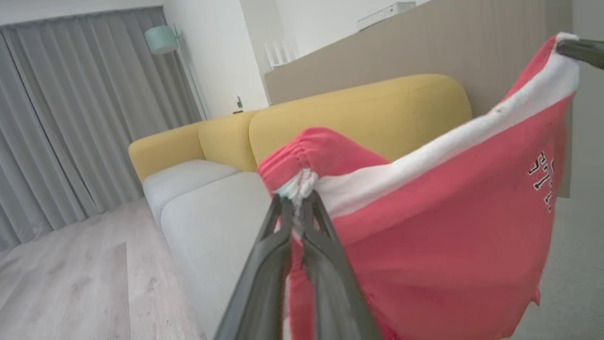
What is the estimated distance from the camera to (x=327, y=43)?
1627mm

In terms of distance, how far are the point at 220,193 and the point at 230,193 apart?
0.189 feet

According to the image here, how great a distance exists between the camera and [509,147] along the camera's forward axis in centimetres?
17.4

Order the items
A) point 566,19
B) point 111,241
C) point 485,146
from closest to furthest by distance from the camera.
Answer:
point 485,146, point 566,19, point 111,241

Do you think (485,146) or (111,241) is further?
(111,241)

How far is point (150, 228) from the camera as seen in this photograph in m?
2.09

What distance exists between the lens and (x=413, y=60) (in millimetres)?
980

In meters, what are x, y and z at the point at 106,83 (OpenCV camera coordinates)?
(-2.127, -0.944, 2.897)

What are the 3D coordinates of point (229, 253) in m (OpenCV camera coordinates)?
(-0.199, 0.227, 0.736)

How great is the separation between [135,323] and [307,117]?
1.11 metres

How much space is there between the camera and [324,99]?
1.08 meters

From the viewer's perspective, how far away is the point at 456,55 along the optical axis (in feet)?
2.81

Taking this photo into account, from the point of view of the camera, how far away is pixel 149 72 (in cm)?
312.3

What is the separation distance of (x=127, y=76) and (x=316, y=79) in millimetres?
2628

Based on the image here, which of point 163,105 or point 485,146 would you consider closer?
point 485,146

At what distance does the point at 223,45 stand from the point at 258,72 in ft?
1.77

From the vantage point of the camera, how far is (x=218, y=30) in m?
2.13

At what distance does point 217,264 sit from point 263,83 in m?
1.44

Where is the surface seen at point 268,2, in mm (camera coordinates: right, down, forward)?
(-225, -1120, 1827)

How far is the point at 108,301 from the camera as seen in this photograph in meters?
1.27

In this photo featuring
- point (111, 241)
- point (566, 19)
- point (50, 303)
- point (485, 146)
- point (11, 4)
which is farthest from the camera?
point (11, 4)

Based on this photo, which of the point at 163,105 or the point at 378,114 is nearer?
the point at 378,114

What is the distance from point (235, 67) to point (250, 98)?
28.1 cm
